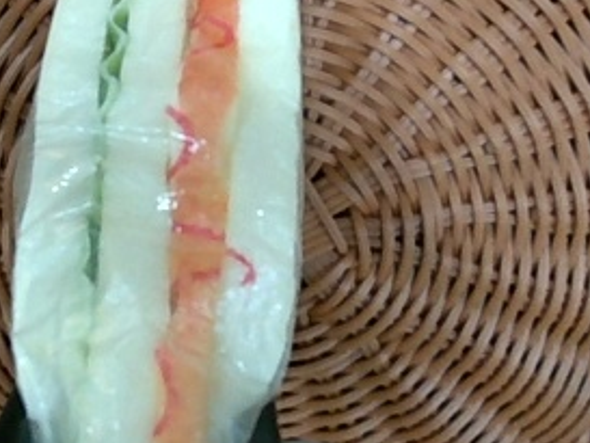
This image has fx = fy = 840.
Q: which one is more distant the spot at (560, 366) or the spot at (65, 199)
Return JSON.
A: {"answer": "spot at (560, 366)"}
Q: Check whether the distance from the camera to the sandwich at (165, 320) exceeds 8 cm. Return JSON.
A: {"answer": true}
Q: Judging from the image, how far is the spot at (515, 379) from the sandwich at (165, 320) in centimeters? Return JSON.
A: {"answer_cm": 13.2}
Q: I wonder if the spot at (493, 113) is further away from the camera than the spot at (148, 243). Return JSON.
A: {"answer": true}
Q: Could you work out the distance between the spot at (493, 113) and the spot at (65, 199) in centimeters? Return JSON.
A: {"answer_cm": 12.0}
